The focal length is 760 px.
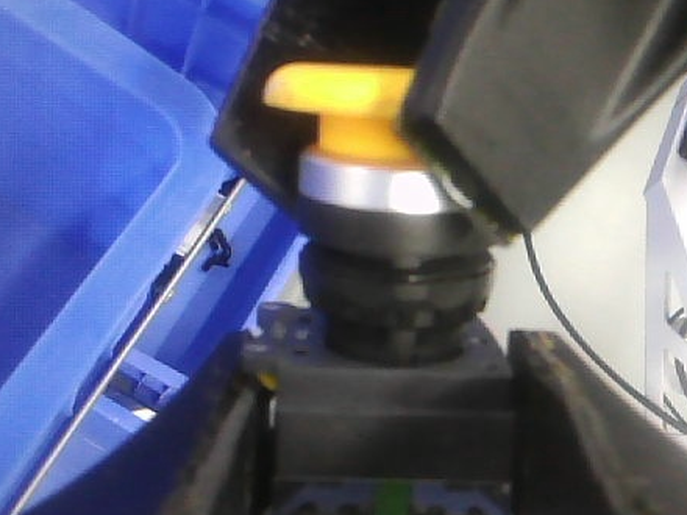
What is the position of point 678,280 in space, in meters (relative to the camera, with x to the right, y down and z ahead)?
(0.218, 0.015, 0.490)

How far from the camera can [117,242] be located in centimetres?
22.0

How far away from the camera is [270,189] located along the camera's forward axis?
0.115 m

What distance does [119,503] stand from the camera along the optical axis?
7.5cm

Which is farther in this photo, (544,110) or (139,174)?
(139,174)

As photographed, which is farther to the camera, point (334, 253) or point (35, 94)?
point (35, 94)

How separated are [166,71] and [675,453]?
19.9cm

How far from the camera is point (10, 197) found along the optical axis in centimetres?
36.6

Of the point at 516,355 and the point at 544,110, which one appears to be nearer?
the point at 544,110

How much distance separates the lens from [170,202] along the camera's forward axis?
229mm

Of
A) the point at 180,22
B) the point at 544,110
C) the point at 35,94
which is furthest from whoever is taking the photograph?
the point at 180,22

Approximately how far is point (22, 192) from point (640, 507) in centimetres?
33.5

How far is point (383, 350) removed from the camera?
105 mm

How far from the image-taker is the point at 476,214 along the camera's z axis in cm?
9.1

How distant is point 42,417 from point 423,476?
12.6cm

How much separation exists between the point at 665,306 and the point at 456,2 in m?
0.492

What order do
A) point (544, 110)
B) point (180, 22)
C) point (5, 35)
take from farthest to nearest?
point (180, 22)
point (5, 35)
point (544, 110)

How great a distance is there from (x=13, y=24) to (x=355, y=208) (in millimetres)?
190

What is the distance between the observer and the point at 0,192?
0.367 meters

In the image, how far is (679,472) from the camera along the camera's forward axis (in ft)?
0.257

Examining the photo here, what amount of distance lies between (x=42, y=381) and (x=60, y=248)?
0.185 m

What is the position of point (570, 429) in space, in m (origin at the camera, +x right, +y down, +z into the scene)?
(0.026, 0.020, 0.089)

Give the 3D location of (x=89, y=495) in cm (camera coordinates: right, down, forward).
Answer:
(-2.4, 2.3, 7.8)
